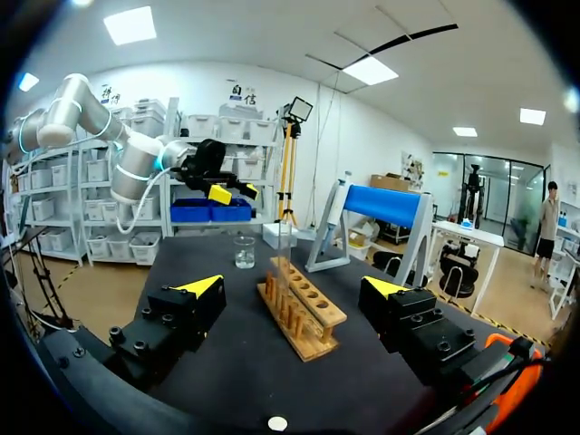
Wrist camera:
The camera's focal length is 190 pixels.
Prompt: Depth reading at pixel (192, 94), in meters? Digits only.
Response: 1.87

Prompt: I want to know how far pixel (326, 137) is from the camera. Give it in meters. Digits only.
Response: 2.87

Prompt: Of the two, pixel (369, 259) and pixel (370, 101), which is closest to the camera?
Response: pixel (369, 259)

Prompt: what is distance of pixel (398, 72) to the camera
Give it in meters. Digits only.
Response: 1.82

